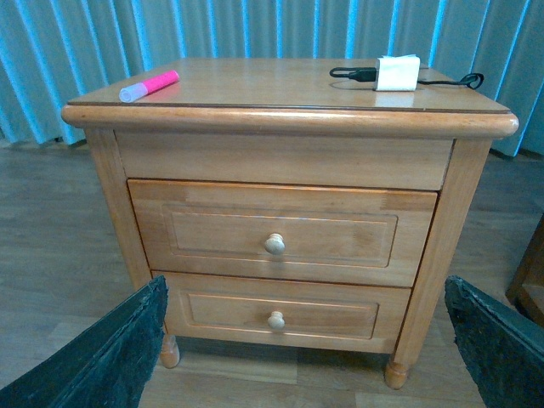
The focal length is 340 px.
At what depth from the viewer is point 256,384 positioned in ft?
1.970

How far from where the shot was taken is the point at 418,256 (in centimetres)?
42.4

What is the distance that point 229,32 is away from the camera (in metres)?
1.268

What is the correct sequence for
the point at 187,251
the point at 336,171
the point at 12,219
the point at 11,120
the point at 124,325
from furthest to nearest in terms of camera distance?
1. the point at 11,120
2. the point at 12,219
3. the point at 187,251
4. the point at 336,171
5. the point at 124,325

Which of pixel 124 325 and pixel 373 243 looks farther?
pixel 373 243

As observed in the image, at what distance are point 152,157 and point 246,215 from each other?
0.424 feet

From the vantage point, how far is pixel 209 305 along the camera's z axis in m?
0.516

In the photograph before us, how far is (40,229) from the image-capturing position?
102.8 centimetres

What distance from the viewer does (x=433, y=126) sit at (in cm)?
32.8

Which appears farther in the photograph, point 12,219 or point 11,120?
point 11,120

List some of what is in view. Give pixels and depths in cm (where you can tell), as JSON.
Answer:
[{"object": "white plug", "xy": [399, 74], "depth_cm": 39.0}, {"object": "black cord", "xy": [348, 74]}, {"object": "worktop", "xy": [272, 85]}]

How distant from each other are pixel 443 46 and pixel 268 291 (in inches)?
47.36

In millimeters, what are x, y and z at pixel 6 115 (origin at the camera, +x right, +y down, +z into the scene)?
(-1169, -409, 1471)

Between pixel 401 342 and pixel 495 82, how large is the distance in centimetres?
120.6

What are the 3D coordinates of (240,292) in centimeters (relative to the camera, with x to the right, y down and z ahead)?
(-4.6, 12.3, 49.3)

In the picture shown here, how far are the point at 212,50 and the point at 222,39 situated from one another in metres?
0.058

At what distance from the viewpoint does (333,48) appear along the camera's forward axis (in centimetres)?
125.9

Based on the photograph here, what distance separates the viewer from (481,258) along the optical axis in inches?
34.87
